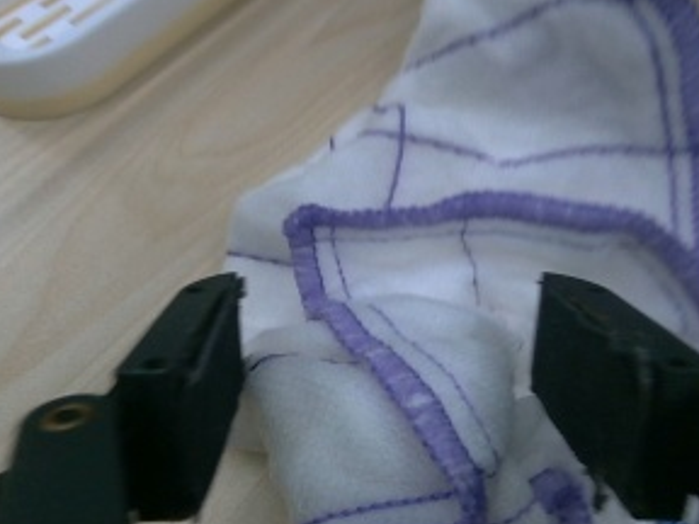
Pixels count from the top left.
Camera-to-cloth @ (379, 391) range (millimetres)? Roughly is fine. It's about 91 millimeters away.
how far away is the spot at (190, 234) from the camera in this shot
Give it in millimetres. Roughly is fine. Estimated at 163 millimeters.
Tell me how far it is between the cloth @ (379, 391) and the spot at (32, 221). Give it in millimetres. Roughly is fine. Roughly 135 millimeters.
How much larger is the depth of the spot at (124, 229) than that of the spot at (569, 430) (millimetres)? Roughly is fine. Estimated 79 millimeters.
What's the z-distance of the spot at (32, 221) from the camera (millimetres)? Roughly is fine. Roughly 167 millimeters.
